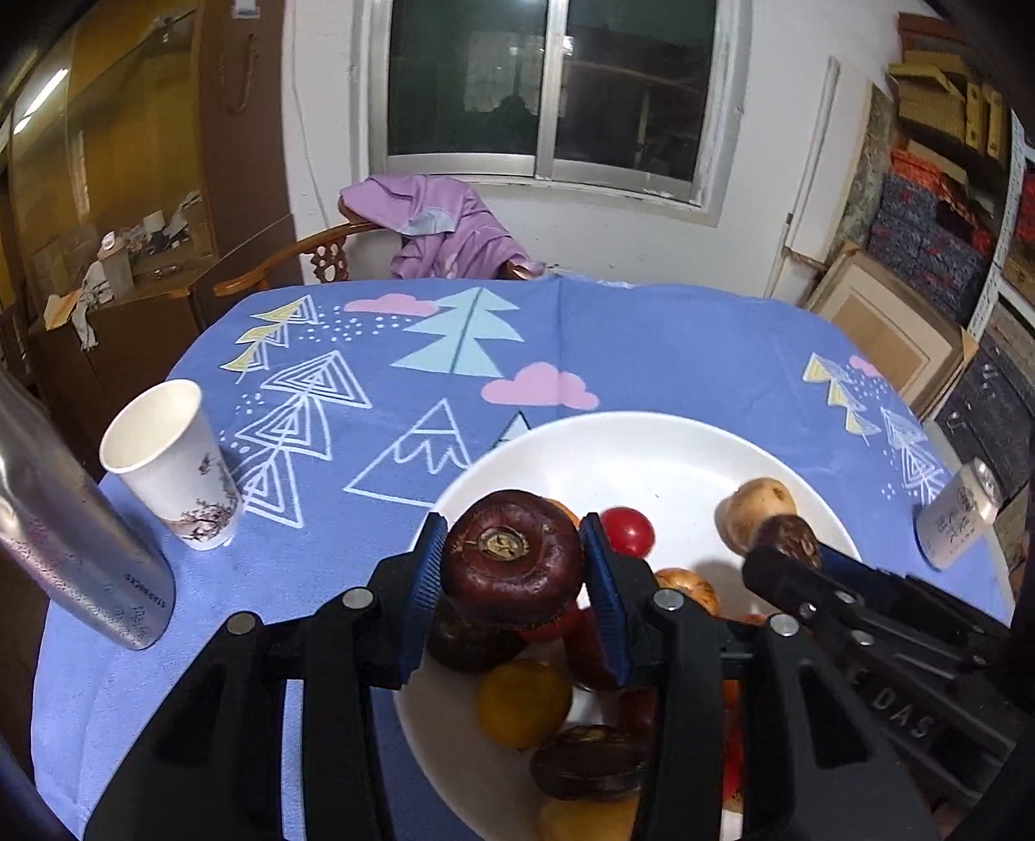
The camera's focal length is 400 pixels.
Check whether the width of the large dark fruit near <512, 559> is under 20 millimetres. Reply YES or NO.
NO

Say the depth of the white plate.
232 millimetres

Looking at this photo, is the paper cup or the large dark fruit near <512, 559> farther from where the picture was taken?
the paper cup

